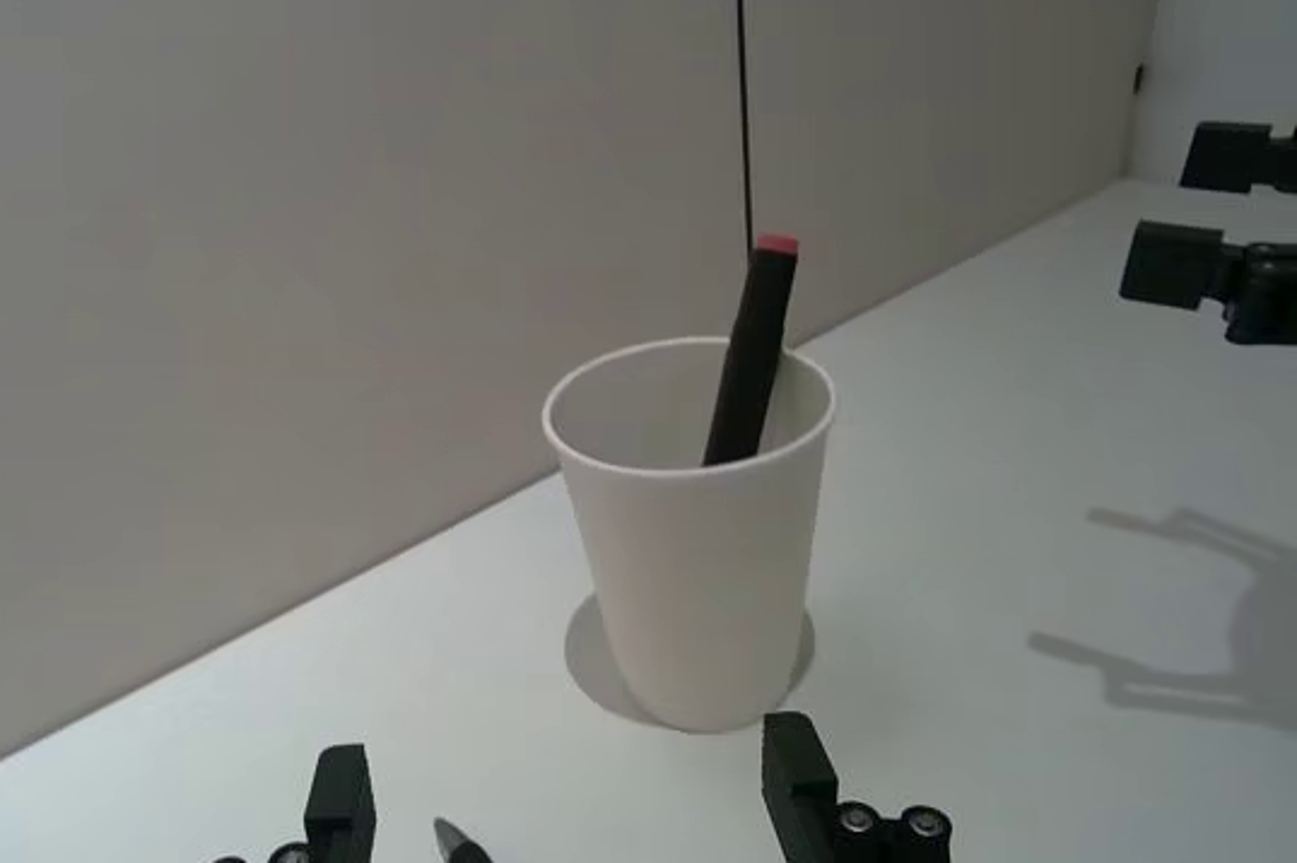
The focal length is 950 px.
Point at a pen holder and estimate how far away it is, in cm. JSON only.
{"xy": [700, 550], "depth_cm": 26.9}
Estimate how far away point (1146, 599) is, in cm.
34.5
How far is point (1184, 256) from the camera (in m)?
0.226
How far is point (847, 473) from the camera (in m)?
0.443
